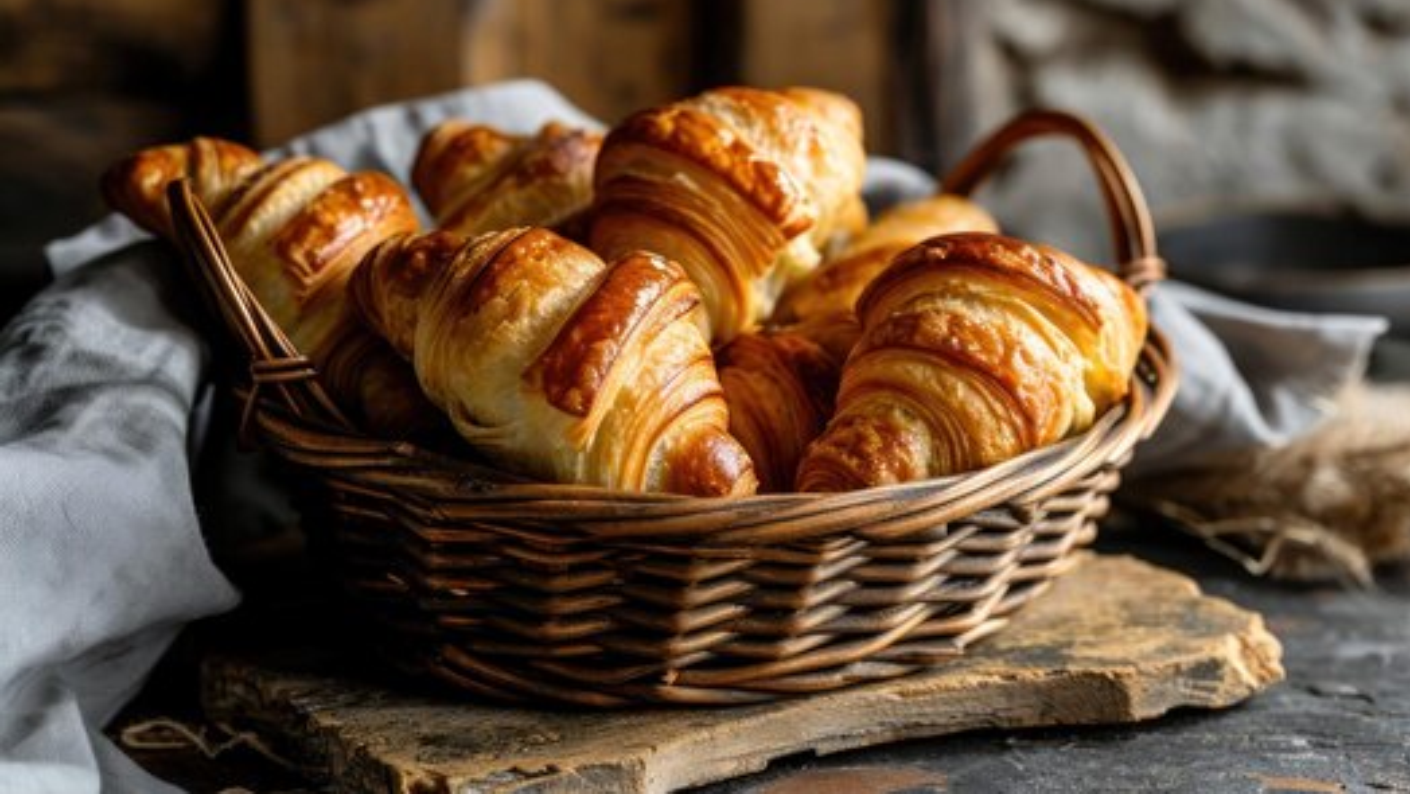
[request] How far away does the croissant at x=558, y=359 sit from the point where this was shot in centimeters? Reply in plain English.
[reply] From the viewpoint of this photo, the croissant at x=558, y=359 is 93.2 cm away.
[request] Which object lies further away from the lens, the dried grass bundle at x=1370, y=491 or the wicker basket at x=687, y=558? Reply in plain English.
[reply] Depth comparison of the dried grass bundle at x=1370, y=491 and the wicker basket at x=687, y=558: the farther is the dried grass bundle.
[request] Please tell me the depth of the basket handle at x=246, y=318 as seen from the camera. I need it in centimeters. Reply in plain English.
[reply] In this image, the depth of the basket handle at x=246, y=318 is roughly 97.7 cm.
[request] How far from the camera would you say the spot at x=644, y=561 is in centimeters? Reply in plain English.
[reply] The spot at x=644, y=561 lies at roughly 93.9 cm from the camera.
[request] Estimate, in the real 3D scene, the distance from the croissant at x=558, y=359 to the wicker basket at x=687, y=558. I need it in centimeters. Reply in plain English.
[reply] The vector from the croissant at x=558, y=359 to the wicker basket at x=687, y=558 has a length of 7.0 cm.
